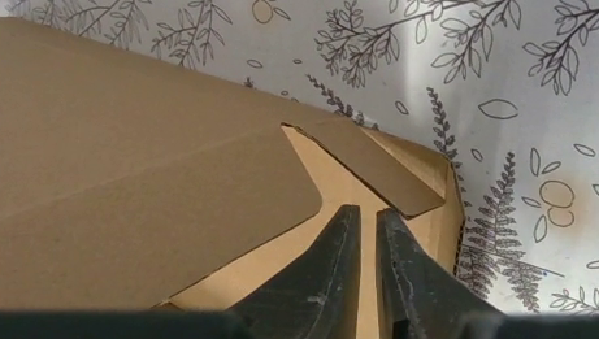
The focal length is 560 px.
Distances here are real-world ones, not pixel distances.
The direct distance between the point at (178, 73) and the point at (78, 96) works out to 38 millimetres.
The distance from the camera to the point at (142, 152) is 148 millimetres.
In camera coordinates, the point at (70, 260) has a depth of 117 millimetres.
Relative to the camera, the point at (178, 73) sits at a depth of 211 millimetres.
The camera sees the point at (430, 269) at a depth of 97 millimetres.
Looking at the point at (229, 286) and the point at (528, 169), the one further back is the point at (229, 286).
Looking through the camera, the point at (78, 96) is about 185 millimetres away.
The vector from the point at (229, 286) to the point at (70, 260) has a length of 144 millimetres.
